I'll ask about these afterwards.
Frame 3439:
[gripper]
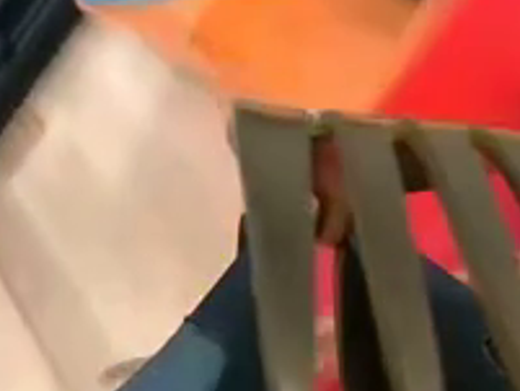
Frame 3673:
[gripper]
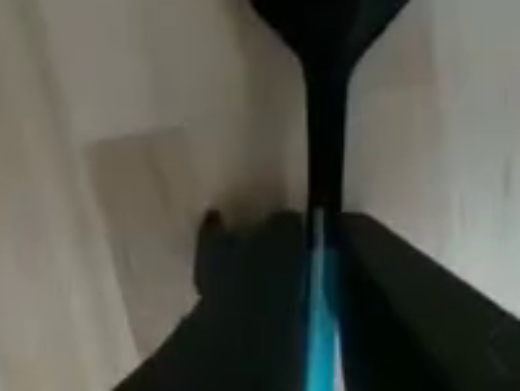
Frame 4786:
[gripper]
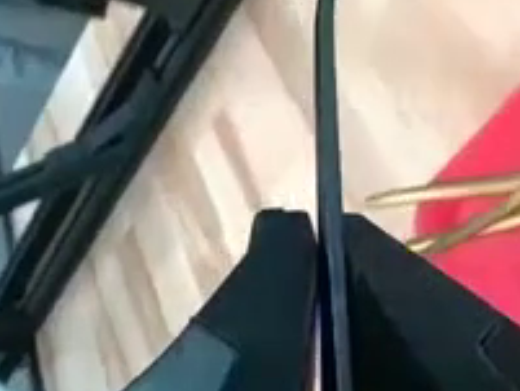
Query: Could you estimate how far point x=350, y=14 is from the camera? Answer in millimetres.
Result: 467 mm
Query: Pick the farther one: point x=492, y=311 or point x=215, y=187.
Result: point x=215, y=187
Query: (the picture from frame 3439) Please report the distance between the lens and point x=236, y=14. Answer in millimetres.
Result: 408 mm
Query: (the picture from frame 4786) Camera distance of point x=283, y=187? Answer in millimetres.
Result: 500 mm
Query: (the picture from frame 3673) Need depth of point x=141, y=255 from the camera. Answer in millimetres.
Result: 95 mm
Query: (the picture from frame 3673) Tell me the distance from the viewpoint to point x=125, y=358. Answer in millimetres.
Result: 102 mm
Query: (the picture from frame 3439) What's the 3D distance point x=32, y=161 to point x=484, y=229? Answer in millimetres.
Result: 415 mm
